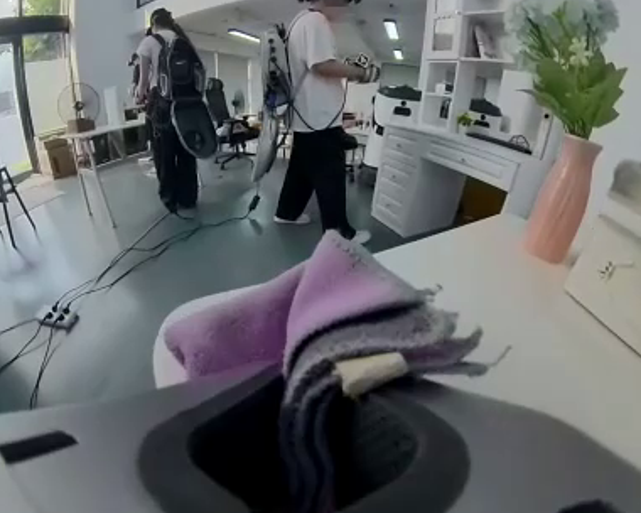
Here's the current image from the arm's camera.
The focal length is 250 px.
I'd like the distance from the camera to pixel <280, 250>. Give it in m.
1.645 m.

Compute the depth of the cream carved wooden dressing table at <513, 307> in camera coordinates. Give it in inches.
6.8 in.

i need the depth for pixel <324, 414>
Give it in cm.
8.4 cm.

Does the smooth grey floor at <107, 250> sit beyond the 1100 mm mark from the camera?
Yes.

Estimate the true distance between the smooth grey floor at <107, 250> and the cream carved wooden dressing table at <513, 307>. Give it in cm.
209.6 cm.

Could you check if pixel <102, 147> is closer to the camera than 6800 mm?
Yes.

